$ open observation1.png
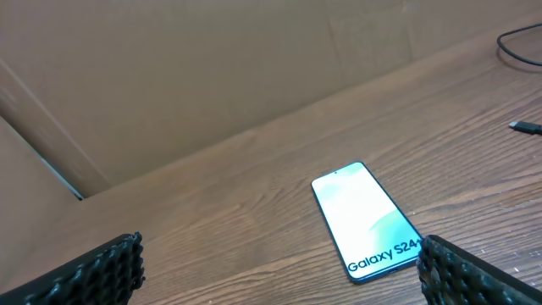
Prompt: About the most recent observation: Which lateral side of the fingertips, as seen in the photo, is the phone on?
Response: right

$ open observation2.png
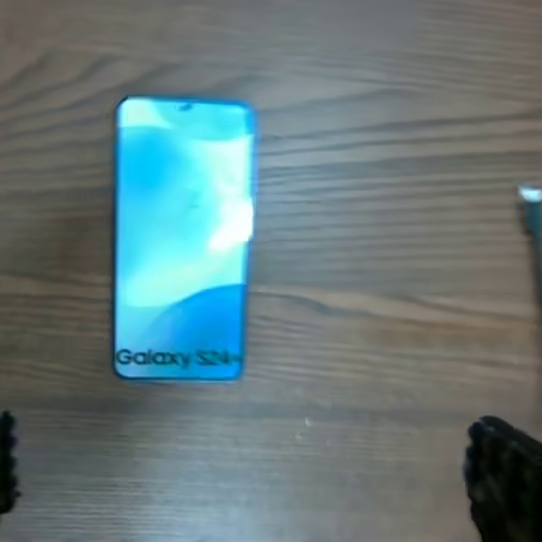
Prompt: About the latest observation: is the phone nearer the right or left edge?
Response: left

